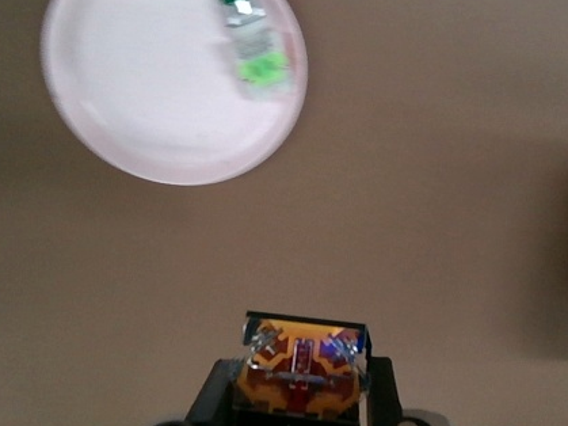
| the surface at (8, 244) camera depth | 46.6 centimetres |
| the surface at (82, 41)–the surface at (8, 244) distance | 18.9 centimetres |
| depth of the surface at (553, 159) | 46.3 centimetres |
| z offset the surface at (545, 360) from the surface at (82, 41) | 18.5 centimetres |
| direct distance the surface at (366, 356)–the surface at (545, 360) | 52.1 centimetres |
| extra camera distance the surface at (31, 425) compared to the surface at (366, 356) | 40.7 centimetres |
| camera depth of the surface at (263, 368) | 15.0 centimetres |
